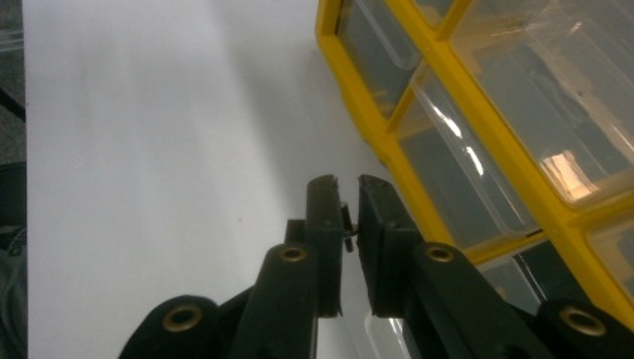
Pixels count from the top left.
What's the front-to-back distance from the surface at (420, 269) to the surface at (100, 45), relative to the camera?
Answer: The surface at (100, 45) sits 23.8 cm further back.
what depth is the surface at (160, 190) at
Answer: Roughly 25.2 cm from the viewpoint.
Any idea how far the surface at (396, 259) is from the surface at (160, 190)?
Answer: It comes to 22.5 cm.
What's the distance between the surface at (367, 299) and the surface at (524, 253)?
Answer: Approximately 11.2 cm.
